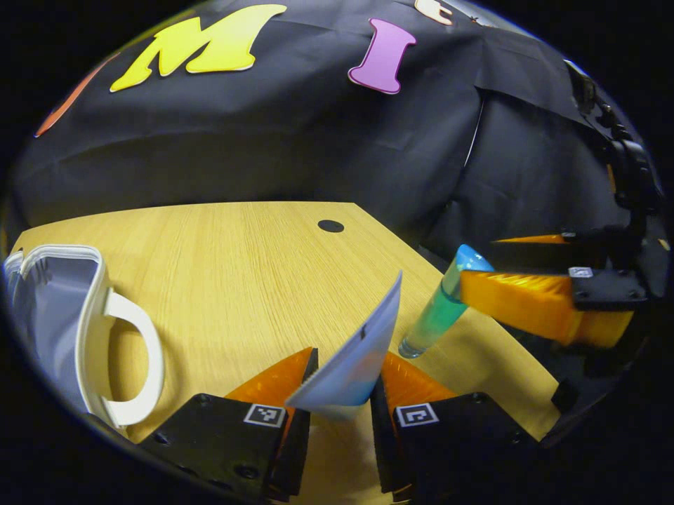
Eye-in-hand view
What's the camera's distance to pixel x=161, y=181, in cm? 35.4 cm.
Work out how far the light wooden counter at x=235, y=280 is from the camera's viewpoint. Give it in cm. 26.2 cm.
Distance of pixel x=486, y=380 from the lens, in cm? 18.5 cm.
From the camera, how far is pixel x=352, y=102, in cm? 42.1 cm.
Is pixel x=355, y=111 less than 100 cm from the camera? Yes.
